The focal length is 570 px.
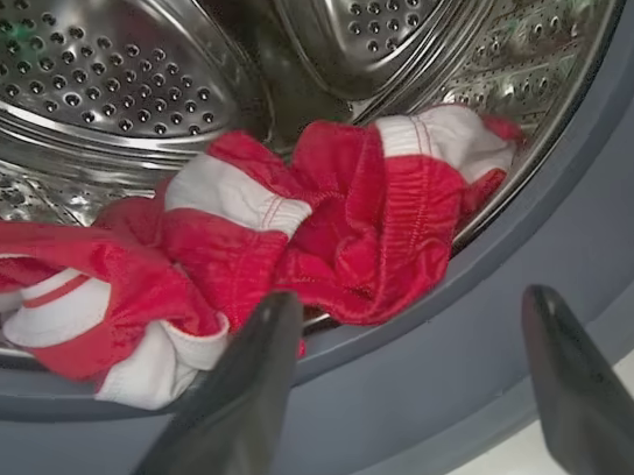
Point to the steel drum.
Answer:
(32, 32)

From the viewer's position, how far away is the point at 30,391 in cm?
23.4

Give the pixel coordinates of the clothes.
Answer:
(229, 254)

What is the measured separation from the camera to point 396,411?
207mm

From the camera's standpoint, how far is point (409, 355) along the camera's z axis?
0.203 m

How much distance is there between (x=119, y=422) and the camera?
0.239 metres

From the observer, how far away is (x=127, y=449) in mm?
230
